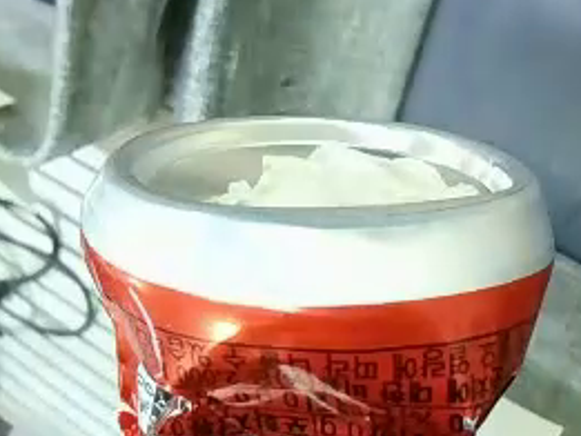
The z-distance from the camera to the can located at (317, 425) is 0.089 meters.
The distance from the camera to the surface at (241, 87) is 0.277 meters.
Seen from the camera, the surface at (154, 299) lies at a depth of 0.091 meters.
